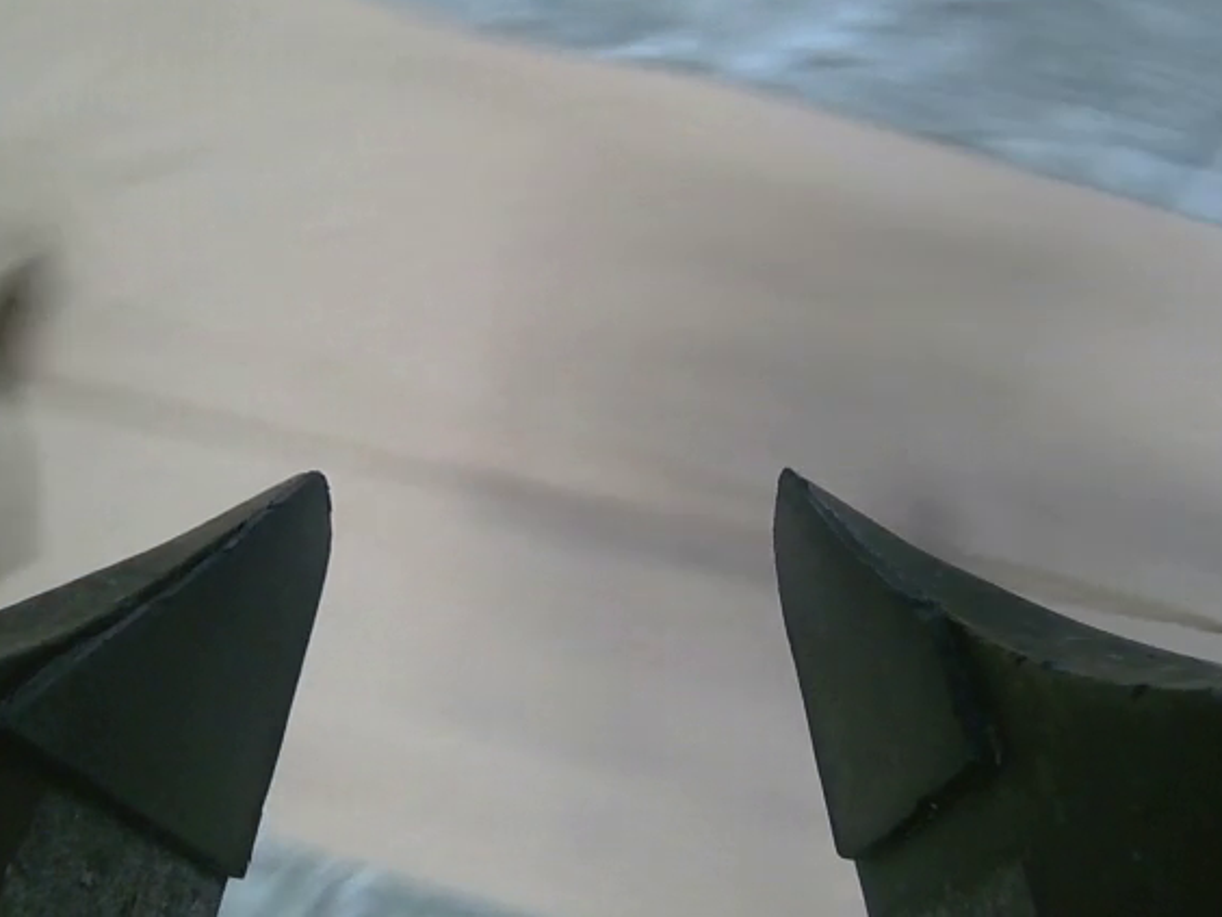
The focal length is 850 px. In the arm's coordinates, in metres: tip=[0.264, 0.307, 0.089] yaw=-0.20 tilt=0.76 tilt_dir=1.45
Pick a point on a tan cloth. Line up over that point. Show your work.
Tan cloth: pixel (529, 293)
Where the gripper would land: (581, 430)
Gap right in the image: about -0.013 m
Gap up in the image: about 0.035 m
Image right, in the arm's axes = (cos(yaw), sin(yaw)) = (cos(-0.20), sin(-0.20)) = (0.980, -0.199)
Image up, in the arm's axes = (-sin(yaw), cos(yaw)) = (0.199, 0.980)
Move = gap right * image right + gap up * image up = -0.013 * (0.980, -0.199) + 0.035 * (0.199, 0.980) = (-0.006, 0.037) m
Goal = tip + move = (0.264, 0.307) + (-0.006, 0.037) = (0.258, 0.344) m
Length of the move = sqrt((-0.006)^2 + 0.037^2) = 0.037 m
Lined up already (within 0.02 m)? 0.037 >= 0.02, so no
